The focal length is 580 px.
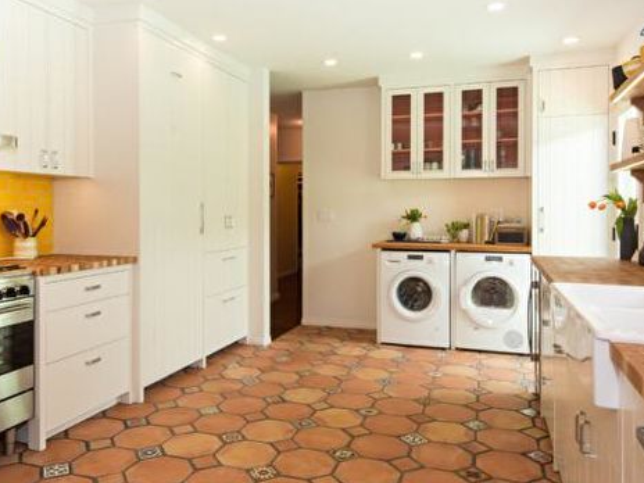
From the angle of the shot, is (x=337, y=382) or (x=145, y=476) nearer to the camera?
(x=145, y=476)

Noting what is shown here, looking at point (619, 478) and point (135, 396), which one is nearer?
point (619, 478)

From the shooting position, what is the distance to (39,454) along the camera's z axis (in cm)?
271

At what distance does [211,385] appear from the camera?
3.79 m

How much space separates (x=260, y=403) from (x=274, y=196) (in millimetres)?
4618

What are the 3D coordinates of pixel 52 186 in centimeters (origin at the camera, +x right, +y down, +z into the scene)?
(-168, -34, 349)

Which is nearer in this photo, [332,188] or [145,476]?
[145,476]

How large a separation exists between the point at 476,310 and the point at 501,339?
0.96ft

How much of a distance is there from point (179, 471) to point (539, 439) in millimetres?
1762

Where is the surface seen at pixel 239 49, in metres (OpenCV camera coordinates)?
(-0.63, -1.46, 4.26)

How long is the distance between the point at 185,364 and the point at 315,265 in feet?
6.91

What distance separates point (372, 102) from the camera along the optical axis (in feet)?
18.2

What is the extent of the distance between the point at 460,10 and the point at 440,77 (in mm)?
1606

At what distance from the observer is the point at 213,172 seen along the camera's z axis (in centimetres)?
426

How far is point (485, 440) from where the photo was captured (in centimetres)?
298

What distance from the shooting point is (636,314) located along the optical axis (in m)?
1.94

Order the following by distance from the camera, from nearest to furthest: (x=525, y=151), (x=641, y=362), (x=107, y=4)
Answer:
(x=641, y=362) → (x=107, y=4) → (x=525, y=151)

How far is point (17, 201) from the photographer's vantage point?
3227 mm

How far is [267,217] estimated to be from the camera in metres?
4.92

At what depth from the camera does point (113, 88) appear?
3351mm

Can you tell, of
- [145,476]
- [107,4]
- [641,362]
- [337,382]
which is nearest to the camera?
[641,362]

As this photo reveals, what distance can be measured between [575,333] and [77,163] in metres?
2.76

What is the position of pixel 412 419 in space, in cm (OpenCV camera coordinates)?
(49, 96, 323)
